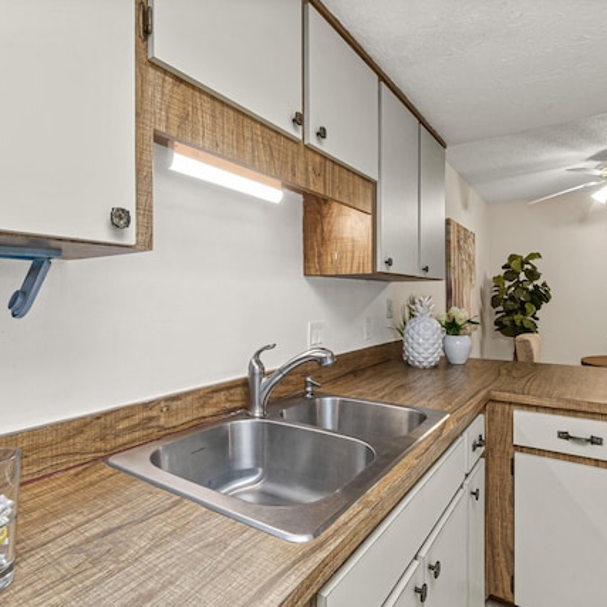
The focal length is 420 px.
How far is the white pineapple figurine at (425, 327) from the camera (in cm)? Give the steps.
Endpoints: (422, 296), (422, 369)
Real span ≈ 36.4 cm
Span in the image = 369 - 296 = 73 px
Distance = focal length * real span / span in the image = 420 * 36.4 / 73 = 209.4 cm
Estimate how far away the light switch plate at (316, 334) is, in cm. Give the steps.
Endpoints: (316, 321), (316, 347)
Real span ≈ 10.6 cm
Span in the image = 347 - 321 = 26 px
Distance = focal length * real span / span in the image = 420 * 10.6 / 26 = 171.2 cm
